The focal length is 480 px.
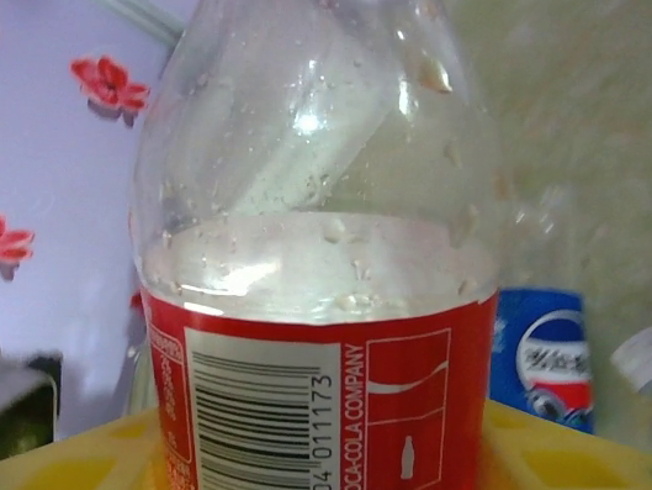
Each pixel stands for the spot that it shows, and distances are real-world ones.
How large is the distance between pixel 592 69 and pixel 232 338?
37.6cm

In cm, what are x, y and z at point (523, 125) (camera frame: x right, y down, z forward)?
(15.0, -9.1, 36.9)

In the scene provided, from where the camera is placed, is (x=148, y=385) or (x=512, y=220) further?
(x=148, y=385)

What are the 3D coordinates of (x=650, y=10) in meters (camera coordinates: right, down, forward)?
(0.220, -0.160, 0.330)

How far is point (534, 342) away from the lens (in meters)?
0.26

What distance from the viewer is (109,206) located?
2.313ft

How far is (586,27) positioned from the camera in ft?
1.17

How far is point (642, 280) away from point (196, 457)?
0.984 feet

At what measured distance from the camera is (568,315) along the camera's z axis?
26.6 cm

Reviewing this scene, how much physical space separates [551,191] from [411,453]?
12.58 inches

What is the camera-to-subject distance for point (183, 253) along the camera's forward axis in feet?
0.22

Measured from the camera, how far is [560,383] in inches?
9.98

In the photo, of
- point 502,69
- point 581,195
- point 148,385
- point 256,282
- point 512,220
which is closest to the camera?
point 256,282

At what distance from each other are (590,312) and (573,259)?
0.04m

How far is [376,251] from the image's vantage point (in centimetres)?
6.3

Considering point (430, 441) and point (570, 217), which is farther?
point (570, 217)

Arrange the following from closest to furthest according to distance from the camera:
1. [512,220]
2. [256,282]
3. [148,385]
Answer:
[256,282] < [512,220] < [148,385]

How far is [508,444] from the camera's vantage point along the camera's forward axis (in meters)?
0.07

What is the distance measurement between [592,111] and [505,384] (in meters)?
0.20

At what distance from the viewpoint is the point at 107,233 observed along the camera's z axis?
707 millimetres

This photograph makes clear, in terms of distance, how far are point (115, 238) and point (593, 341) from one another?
0.64 m

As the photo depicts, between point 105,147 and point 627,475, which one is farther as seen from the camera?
point 105,147

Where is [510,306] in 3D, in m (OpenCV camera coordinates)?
(0.104, 0.035, 0.273)
